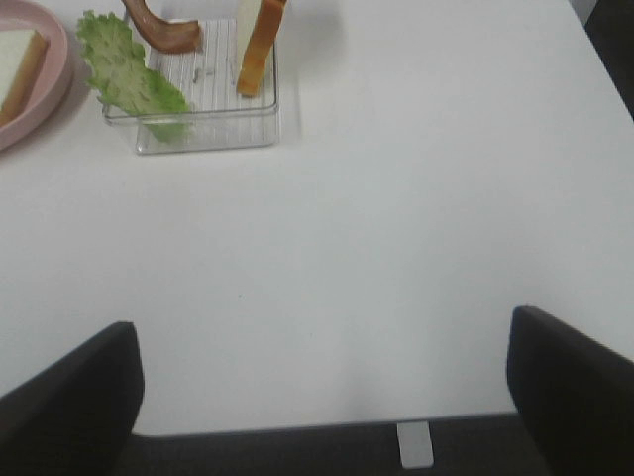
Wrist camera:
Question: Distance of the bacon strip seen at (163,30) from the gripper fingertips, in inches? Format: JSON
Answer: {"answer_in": 16.8}

